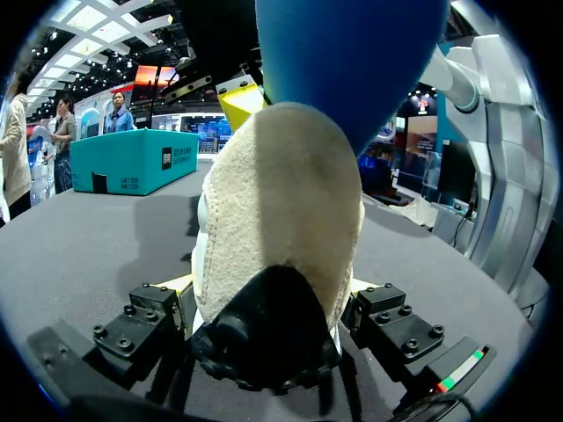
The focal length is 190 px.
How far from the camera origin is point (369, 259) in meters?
0.196

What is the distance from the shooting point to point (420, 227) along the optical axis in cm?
32.7

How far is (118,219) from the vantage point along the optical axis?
208 millimetres

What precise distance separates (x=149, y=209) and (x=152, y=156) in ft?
0.465

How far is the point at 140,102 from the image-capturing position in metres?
4.176

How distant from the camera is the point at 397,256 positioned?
0.207 m

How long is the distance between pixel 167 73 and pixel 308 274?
719.3cm

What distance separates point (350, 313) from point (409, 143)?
5.744m

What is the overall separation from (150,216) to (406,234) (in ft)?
1.433

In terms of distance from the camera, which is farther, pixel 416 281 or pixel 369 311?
pixel 416 281

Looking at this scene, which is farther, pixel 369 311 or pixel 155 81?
pixel 155 81

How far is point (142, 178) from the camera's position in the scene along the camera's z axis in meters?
0.309

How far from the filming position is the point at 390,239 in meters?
0.256

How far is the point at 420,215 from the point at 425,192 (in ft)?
2.113

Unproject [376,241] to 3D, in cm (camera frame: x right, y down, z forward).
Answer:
(15.1, 4.6, 24.7)

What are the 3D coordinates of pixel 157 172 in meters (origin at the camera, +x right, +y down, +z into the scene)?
(-0.271, -0.087, 0.361)

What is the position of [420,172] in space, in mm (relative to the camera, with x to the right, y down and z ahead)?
(3842, -1001, 3752)

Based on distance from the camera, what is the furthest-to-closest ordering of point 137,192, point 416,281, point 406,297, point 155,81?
point 155,81, point 137,192, point 416,281, point 406,297

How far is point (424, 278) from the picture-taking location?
0.156 meters

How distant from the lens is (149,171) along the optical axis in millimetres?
325

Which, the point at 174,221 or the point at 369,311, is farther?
the point at 174,221

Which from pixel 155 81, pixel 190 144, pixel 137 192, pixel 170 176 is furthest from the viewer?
pixel 155 81

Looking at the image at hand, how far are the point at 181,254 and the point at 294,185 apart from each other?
0.162 metres
